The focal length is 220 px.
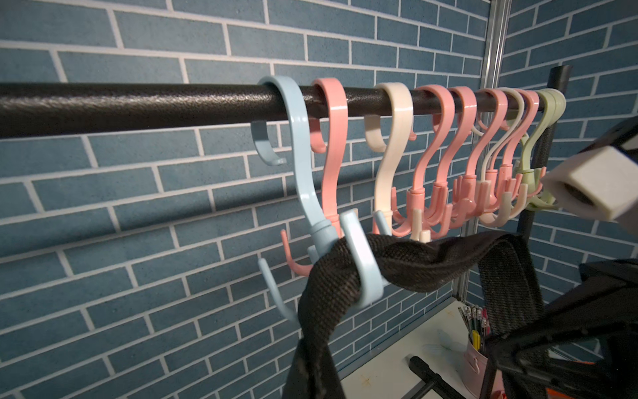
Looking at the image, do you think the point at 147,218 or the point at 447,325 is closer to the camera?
the point at 147,218

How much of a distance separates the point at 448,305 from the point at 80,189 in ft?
3.166

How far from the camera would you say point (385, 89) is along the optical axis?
13.9 centimetres

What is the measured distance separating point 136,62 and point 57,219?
0.203 meters

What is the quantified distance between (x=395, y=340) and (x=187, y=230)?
0.650 metres

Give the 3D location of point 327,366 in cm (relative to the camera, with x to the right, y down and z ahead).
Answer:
(0.5, 4.7, 7.4)

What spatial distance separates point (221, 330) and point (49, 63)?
40.9 cm

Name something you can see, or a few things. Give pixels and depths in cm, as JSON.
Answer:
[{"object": "blue hook", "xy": [304, 193], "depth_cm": 10.5}]

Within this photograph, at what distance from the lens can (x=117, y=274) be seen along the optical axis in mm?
316

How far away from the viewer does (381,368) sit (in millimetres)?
583

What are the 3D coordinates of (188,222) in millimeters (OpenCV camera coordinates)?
(-190, 12, 343)

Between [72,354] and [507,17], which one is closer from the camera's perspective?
[72,354]

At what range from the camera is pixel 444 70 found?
538 mm

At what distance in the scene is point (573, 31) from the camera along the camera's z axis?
0.494 meters

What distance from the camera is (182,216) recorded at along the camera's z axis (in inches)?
13.28

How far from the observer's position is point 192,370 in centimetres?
40.3

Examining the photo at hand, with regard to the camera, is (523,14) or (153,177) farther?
(523,14)

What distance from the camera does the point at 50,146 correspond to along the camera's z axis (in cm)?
25.5
